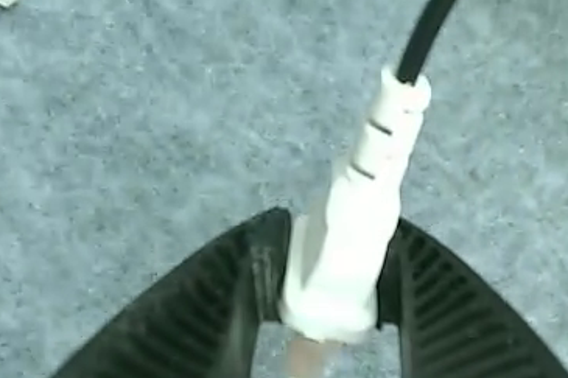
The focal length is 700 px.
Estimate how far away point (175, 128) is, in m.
0.16
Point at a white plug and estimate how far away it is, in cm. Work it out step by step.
Location: (340, 241)
Opposite edges: (314, 207), (396, 226)
Span in pixels = √((396 − 314)² + (226 − 207)²) = 84 px
Real span ≈ 1.4 cm
Depth = focal length × real span / span in pixels = 700 × 1.4 / 84 = 11.7 cm
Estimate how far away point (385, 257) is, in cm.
11.7
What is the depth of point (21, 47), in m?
0.16
